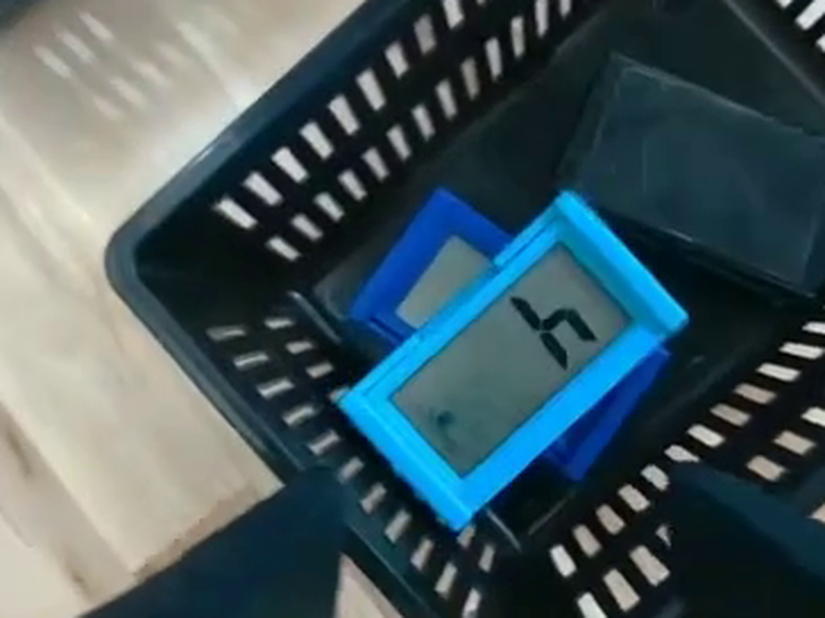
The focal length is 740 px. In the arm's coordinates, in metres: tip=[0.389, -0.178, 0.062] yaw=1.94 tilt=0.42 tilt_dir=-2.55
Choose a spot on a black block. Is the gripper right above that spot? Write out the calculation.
Black block: at (719, 164)
Going straight down, the gripper lands at: (522, 474)
Gap right in the picture ~ 0.042 m
Gap up in the picture ~ 0.066 m
Picture right, in the arm's axes = (cos(yaw), sin(yaw)) = (cos(1.94), sin(1.94)) = (-0.361, 0.933)
Picture up, in the arm's axes = (-sin(yaw), cos(yaw)) = (-0.933, -0.361)
Move = gap right * picture right + gap up * picture up = 0.042 * (-0.361, 0.933) + 0.066 * (-0.933, -0.361) = (-0.077, 0.015) m
New position = tip + move = (0.389, -0.178) + (-0.077, 0.015) = (0.312, -0.163) m
Length of the move = sqrt((-0.077)**2 + 0.015**2) = 0.078 m
Lined up (within 0.02 m)? 0.078 >= 0.02, so no
